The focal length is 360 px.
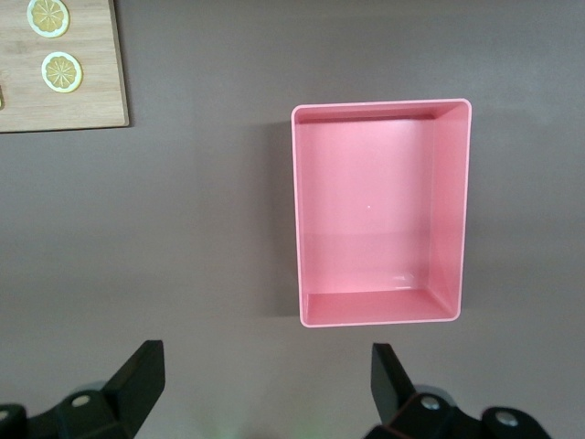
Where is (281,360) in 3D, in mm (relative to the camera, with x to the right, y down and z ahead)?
(-24, 259, 654)

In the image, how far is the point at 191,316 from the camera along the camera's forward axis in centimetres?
63.6

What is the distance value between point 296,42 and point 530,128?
0.40 meters

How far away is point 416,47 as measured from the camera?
54.4 cm

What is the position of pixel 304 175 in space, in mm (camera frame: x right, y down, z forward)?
(17, -75, 582)

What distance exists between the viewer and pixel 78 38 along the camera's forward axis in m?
0.53

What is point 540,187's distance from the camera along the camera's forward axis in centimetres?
58.7

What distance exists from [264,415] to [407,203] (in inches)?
18.99

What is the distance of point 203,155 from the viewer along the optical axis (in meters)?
0.58

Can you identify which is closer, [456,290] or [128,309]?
[456,290]

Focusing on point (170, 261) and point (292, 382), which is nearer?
point (170, 261)

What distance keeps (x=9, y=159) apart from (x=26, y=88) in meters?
0.12

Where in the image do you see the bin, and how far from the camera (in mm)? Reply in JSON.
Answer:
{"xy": [315, 210], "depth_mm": 595}

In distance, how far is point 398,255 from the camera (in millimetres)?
611

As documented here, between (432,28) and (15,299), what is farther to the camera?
(15,299)

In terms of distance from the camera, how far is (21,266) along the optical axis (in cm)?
61.6

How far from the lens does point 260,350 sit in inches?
25.59

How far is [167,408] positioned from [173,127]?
0.52 m
